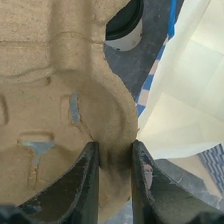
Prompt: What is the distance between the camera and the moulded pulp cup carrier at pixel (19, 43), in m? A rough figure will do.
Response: Its depth is about 0.11m.

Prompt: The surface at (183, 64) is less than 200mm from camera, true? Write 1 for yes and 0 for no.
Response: 0

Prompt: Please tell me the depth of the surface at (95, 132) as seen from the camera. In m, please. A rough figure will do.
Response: It's about 0.15m away.

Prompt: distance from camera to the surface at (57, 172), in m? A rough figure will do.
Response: Roughly 0.16m.

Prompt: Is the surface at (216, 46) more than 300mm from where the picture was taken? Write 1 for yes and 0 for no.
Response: 1

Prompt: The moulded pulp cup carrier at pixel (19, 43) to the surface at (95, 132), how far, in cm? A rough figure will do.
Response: Just about 6cm.

